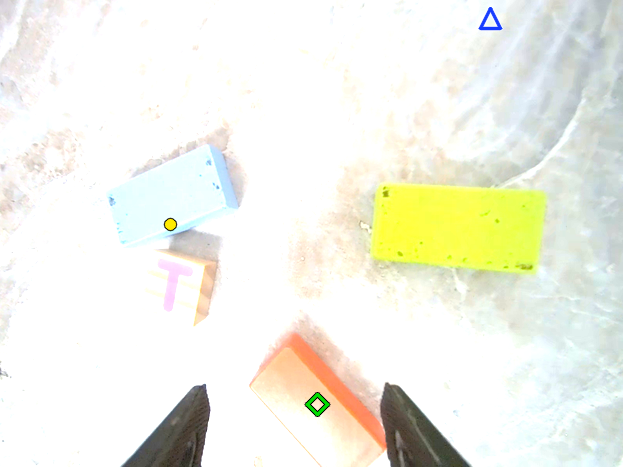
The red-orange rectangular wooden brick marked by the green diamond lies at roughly 11 centimetres from the camera.
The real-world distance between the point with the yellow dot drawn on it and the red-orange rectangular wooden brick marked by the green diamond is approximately 10 centimetres.
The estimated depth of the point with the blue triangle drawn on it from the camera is 12 centimetres.
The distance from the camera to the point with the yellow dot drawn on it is 12 centimetres.
